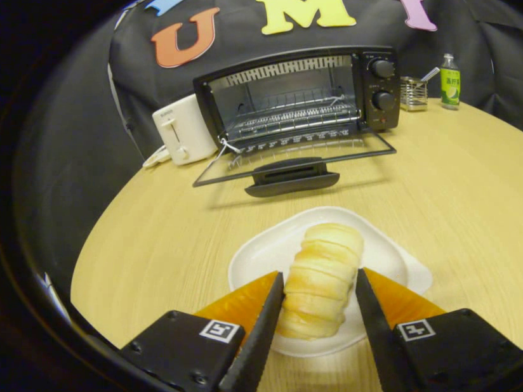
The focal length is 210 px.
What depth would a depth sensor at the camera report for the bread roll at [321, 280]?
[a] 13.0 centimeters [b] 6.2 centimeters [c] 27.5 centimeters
a
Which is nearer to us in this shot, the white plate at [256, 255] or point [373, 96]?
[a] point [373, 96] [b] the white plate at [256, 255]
b
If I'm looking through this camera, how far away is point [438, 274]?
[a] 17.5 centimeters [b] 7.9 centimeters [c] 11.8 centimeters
c
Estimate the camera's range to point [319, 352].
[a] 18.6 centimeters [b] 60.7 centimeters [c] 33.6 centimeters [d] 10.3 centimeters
d
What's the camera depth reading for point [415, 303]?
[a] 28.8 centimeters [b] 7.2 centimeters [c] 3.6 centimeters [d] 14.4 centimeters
b
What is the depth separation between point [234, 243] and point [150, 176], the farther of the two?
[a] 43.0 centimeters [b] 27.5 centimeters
b
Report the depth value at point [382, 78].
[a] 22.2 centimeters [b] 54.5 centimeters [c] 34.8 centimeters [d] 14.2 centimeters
a
